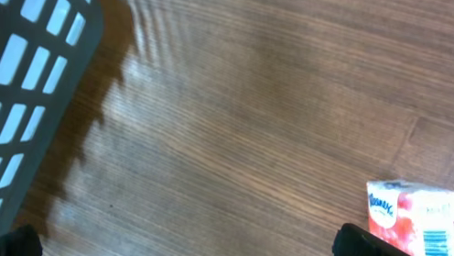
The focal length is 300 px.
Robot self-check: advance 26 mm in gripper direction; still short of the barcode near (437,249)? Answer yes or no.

Yes

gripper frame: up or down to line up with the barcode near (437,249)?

Down

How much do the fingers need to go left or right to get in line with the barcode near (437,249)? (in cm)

13.5 cm right

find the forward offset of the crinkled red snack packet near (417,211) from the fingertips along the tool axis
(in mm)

57 mm

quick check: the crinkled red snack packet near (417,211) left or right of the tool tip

Right

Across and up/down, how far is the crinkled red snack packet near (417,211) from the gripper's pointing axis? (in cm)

12.7 cm right / 3.7 cm down

